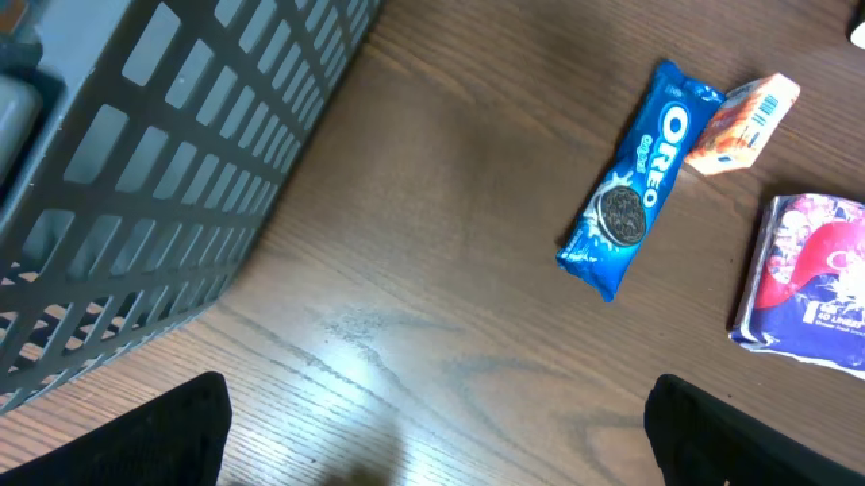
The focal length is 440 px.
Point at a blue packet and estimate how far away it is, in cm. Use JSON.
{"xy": [683, 101], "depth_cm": 35.2}
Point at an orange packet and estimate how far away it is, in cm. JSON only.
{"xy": [758, 103], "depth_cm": 32.2}
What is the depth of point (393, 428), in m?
0.364
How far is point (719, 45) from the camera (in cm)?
38.0
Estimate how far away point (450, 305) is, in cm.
36.8
